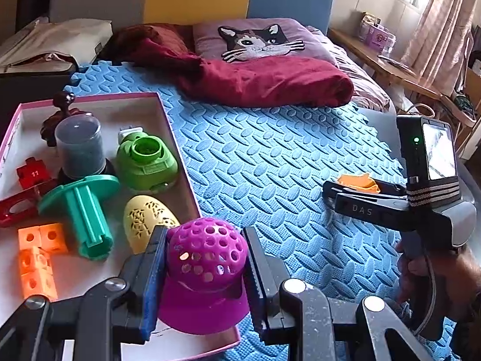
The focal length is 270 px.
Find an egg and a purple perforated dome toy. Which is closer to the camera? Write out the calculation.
Egg: at (145, 211), depth ≈ 20.6 cm
Purple perforated dome toy: at (204, 298), depth ≈ 10.0 cm
Depths: 10.0 < 20.6
Closer to the camera: purple perforated dome toy
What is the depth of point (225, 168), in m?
0.301
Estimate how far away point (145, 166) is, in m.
0.231
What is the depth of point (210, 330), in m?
0.104
